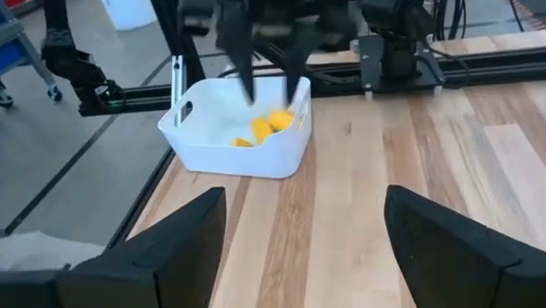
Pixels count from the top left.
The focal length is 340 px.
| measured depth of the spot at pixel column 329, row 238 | 36 centimetres. |
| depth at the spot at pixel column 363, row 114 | 53 centimetres. |
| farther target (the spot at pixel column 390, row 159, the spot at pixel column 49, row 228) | The spot at pixel column 49, row 228. |
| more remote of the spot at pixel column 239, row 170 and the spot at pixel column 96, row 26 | The spot at pixel column 96, row 26. |
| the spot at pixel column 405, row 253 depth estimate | 9 centimetres. |
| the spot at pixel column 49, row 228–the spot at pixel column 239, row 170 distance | 175 centimetres. |
